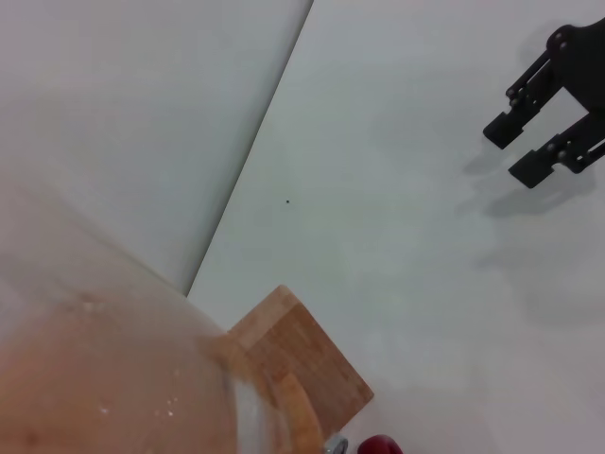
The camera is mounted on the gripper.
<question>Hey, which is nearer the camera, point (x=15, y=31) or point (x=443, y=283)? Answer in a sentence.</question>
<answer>Between point (x=15, y=31) and point (x=443, y=283), the one closer to the camera is point (x=15, y=31).</answer>
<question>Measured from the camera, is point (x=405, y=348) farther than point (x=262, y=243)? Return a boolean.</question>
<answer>false</answer>
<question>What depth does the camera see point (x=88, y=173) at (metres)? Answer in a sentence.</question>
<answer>The distance from the camera to point (x=88, y=173) is 0.371 metres.</answer>
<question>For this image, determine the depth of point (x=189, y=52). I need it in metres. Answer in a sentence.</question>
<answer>Along the camera's viewing axis, point (x=189, y=52) is 0.445 metres out.</answer>
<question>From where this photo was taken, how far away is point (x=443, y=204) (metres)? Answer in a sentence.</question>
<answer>The depth of point (x=443, y=204) is 0.405 metres.</answer>
